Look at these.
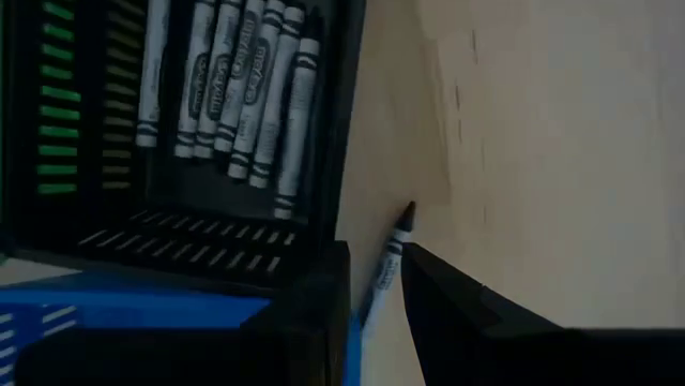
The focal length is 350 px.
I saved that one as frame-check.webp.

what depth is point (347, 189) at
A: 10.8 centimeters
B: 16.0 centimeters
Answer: B: 16.0 centimeters
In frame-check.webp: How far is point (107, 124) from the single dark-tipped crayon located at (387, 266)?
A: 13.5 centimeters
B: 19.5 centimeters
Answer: A: 13.5 centimeters
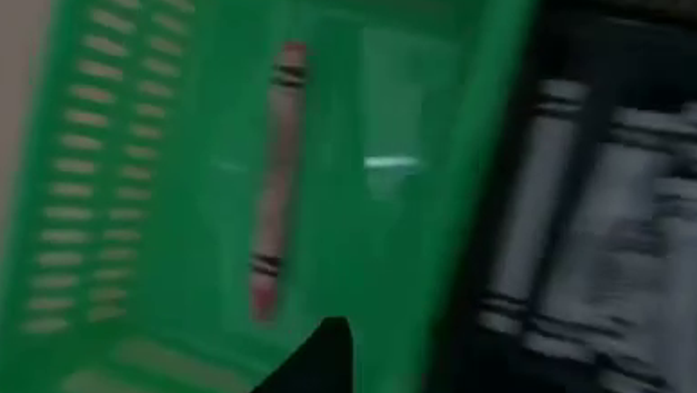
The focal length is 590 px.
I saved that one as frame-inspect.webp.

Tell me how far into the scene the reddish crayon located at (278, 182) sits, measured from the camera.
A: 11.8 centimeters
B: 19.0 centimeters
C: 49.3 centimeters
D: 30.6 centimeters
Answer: B: 19.0 centimeters
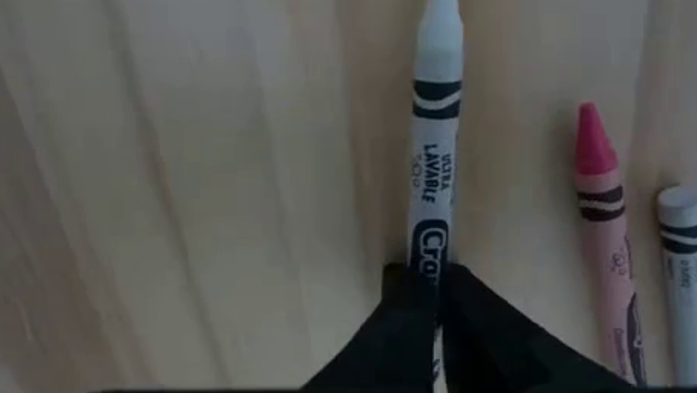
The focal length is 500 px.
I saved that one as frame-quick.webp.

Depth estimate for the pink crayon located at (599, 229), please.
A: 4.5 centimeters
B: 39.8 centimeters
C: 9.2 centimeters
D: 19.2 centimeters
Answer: C: 9.2 centimeters
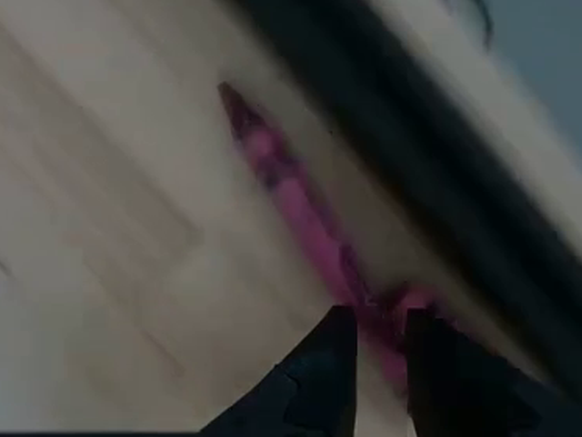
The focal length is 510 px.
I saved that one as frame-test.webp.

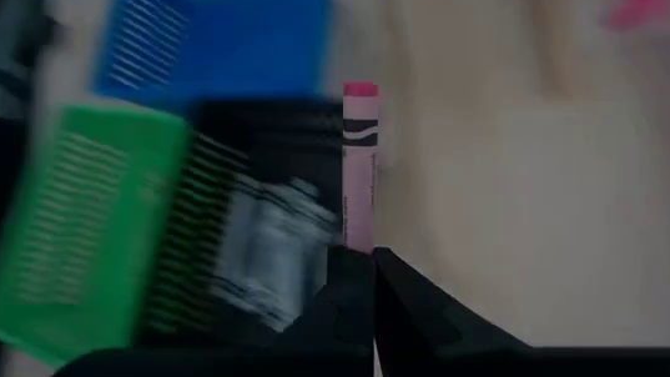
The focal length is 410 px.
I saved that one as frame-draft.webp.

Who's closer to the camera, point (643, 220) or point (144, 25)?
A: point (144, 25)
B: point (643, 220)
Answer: B: point (643, 220)
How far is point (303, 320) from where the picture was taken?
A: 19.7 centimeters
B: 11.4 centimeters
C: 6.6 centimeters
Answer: C: 6.6 centimeters
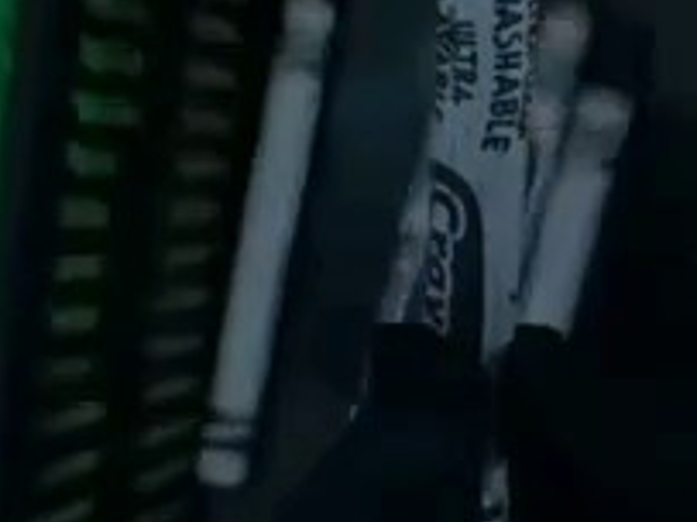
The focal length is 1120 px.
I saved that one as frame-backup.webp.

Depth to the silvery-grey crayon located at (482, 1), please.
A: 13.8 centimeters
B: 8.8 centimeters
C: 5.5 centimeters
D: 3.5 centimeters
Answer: B: 8.8 centimeters
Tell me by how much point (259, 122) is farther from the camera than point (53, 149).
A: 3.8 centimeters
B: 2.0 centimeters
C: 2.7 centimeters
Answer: A: 3.8 centimeters
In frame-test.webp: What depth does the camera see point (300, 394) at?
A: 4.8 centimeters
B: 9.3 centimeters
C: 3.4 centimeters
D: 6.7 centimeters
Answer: D: 6.7 centimeters
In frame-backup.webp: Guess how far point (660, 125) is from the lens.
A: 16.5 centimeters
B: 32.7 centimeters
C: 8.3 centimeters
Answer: A: 16.5 centimeters
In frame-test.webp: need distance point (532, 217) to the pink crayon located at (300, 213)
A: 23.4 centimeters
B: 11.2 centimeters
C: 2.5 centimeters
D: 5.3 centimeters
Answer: D: 5.3 centimeters
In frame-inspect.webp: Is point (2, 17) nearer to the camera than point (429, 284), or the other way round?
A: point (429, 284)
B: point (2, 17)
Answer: A: point (429, 284)
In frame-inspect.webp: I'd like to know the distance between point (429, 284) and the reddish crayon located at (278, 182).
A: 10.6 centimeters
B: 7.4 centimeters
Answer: B: 7.4 centimeters
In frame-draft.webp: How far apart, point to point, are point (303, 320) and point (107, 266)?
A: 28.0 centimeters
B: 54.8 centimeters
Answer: A: 28.0 centimeters
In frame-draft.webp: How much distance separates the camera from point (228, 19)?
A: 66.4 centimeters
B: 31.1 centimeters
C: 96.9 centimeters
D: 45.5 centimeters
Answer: B: 31.1 centimeters
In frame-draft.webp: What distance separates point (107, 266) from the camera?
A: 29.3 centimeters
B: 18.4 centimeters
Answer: A: 29.3 centimeters
